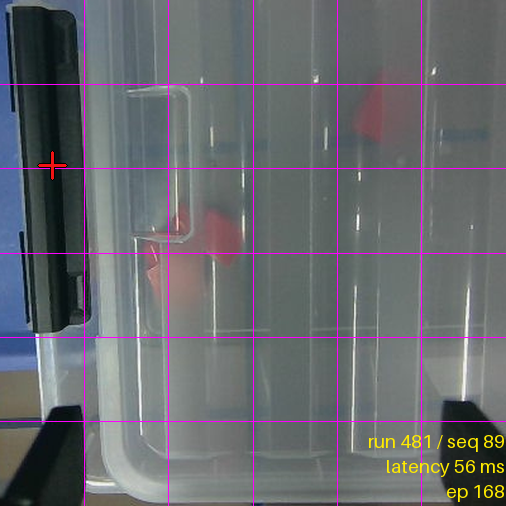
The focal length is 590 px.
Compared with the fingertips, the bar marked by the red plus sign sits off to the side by 0.099 metres left.
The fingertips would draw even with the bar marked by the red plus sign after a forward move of 0.158 metres.
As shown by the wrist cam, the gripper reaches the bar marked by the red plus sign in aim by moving up.
